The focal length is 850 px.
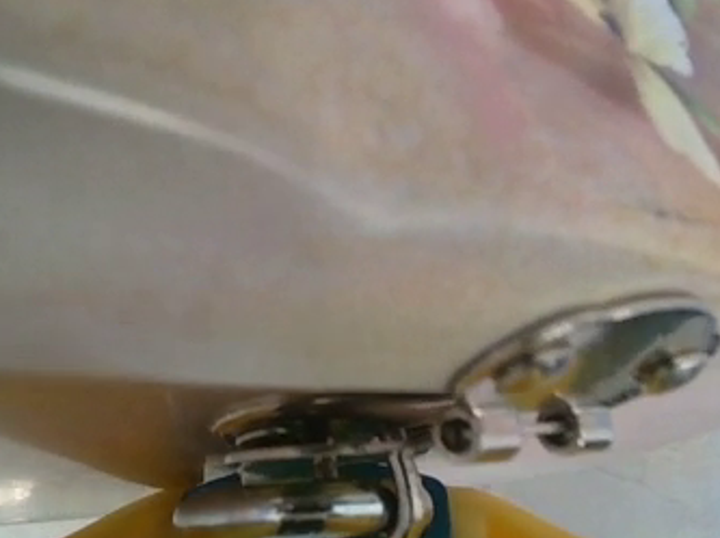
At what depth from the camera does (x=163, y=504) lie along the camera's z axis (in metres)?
0.09

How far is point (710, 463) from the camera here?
15.01 inches

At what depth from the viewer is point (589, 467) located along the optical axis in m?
0.31

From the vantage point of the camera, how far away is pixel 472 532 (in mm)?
82

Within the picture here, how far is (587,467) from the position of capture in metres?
0.31

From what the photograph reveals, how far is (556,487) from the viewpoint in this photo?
0.30 meters

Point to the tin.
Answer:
[284, 27]
